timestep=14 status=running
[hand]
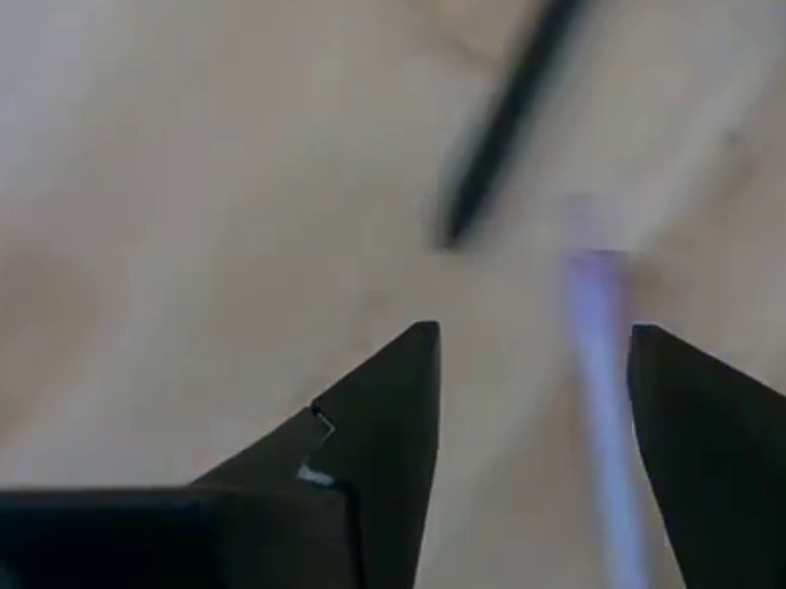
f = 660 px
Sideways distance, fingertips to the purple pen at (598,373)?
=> right by 1.9 cm
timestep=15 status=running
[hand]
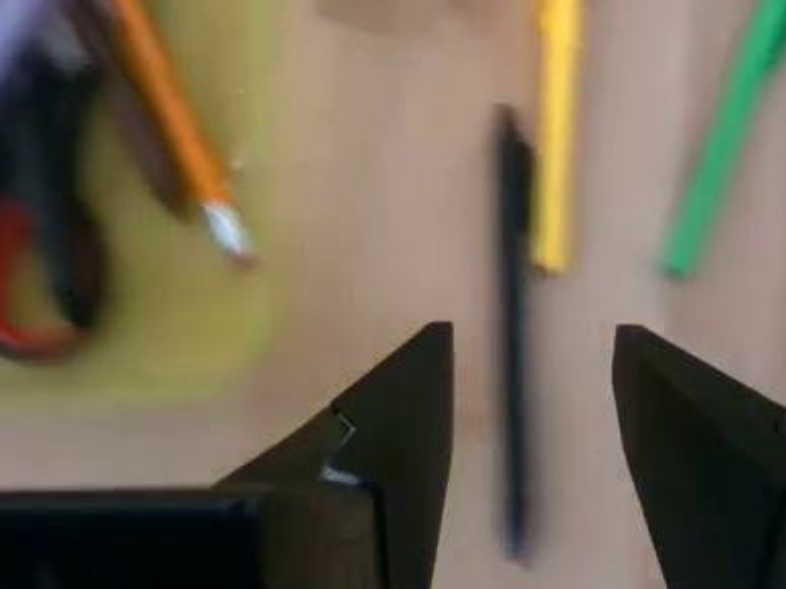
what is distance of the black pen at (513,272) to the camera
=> 21.5 cm
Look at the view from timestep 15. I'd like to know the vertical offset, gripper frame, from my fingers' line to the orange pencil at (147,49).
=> up by 4.2 cm
